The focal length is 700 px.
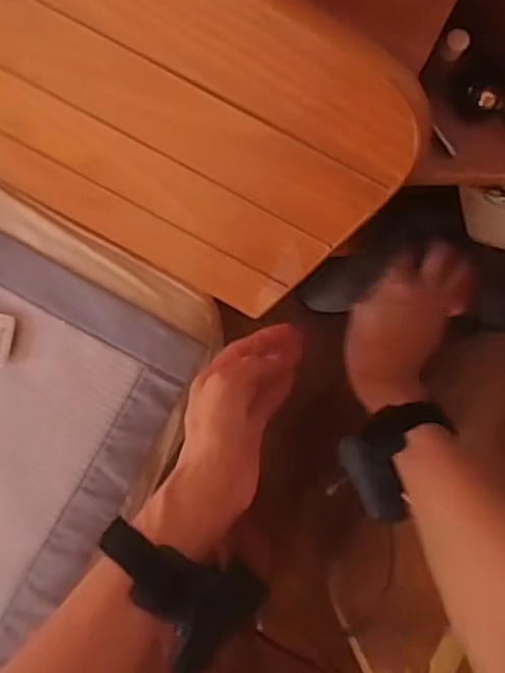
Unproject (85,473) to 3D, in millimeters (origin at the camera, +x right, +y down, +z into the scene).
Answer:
(-166, 134, 714)

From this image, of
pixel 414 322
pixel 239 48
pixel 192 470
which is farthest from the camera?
pixel 414 322

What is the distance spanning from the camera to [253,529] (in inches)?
51.23

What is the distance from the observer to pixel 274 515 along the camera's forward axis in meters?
1.294

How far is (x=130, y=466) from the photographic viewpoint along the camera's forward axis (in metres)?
0.714

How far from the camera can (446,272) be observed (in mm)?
597

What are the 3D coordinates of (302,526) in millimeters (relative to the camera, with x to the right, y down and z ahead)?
(85, 319, 1253)

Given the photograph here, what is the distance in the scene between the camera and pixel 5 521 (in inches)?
28.24

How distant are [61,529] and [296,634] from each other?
0.646 meters

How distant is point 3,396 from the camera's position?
27.73 inches

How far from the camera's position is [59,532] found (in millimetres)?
713

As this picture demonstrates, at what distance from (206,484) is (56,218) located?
1.108ft

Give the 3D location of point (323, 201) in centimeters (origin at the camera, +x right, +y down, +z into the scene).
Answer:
(4.6, -8.9, 45.4)

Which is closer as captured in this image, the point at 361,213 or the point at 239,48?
the point at 239,48

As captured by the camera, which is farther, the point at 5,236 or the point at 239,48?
the point at 5,236

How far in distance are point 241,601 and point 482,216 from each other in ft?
1.131

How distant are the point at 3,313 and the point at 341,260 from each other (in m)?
0.339

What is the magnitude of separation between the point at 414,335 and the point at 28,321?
0.374 m

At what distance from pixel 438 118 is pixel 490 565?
0.900ft

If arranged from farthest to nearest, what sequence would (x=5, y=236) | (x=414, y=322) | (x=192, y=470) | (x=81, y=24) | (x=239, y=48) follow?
(x=5, y=236) → (x=414, y=322) → (x=192, y=470) → (x=81, y=24) → (x=239, y=48)

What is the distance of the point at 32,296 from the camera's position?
69.3cm

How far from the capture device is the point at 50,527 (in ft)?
2.372

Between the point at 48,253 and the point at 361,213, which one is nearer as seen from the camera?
the point at 361,213
